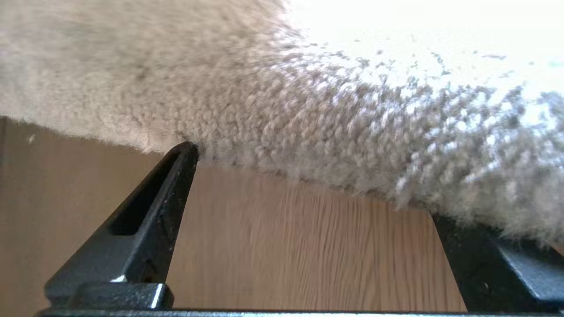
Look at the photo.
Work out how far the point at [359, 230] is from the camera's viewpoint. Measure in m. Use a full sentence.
Measured from the camera, the point at [359, 230] is 0.244 m away.
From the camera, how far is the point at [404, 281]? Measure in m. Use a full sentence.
In this image, the depth of the point at [404, 281] is roughly 0.228 m.
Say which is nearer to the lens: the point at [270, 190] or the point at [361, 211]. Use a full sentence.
Measured from the camera, the closer of the point at [270, 190] and the point at [361, 211] is the point at [361, 211].
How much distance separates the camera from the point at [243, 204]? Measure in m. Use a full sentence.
Seen from the camera, the point at [243, 204] lies at a depth of 0.299 m.
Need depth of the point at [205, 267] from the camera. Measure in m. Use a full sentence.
The point at [205, 267] lies at roughly 0.318 m from the camera.
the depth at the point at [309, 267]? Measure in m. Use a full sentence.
The point at [309, 267] appears at a camera distance of 0.264 m.
